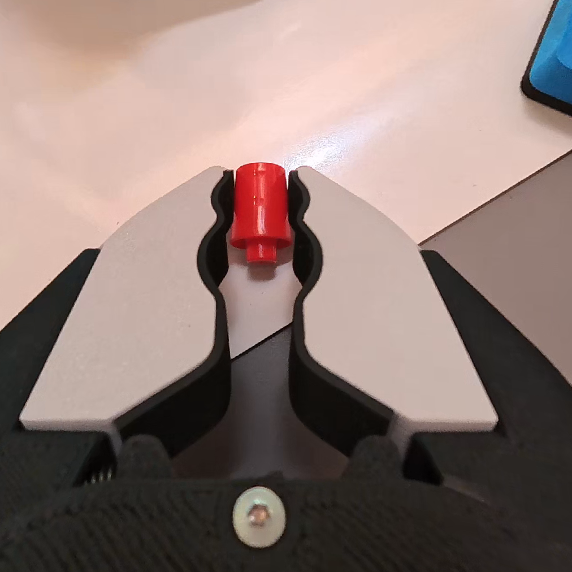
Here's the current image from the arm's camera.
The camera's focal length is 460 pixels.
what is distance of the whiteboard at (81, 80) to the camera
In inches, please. 5.8 inches
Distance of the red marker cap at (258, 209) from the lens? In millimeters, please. 126 millimeters
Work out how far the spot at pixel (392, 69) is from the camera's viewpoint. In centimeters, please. 14.8 centimeters
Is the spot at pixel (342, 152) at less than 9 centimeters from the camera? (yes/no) no
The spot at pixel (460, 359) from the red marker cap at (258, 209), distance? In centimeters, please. 6.8 centimeters
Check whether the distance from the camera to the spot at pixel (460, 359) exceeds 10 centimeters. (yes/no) no
